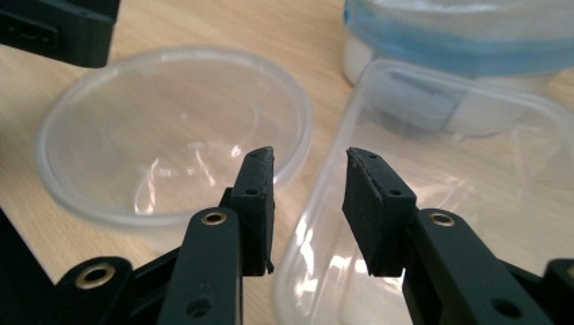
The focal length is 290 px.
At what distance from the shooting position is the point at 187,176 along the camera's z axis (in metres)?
0.197

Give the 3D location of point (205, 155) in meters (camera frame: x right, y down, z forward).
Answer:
(-0.058, -0.006, 0.211)

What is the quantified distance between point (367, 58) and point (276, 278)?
0.187m

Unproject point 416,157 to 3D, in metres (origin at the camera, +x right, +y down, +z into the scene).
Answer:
(0.098, -0.004, 0.220)

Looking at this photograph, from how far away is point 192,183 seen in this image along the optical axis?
193mm

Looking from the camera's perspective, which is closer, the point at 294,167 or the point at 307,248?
the point at 307,248

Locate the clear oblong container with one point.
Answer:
(474, 197)

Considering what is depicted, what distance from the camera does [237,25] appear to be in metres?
0.345

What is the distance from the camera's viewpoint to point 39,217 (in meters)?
0.168

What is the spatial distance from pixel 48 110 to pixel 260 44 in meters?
0.202

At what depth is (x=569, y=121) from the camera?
0.864ft

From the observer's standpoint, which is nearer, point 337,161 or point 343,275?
point 343,275

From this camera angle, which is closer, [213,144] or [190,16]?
[213,144]

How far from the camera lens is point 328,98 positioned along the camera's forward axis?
0.263 meters

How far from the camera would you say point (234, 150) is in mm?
215

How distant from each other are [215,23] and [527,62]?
0.301 metres

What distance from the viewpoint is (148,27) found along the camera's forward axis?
12.91 inches

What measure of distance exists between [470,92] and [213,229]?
0.212m
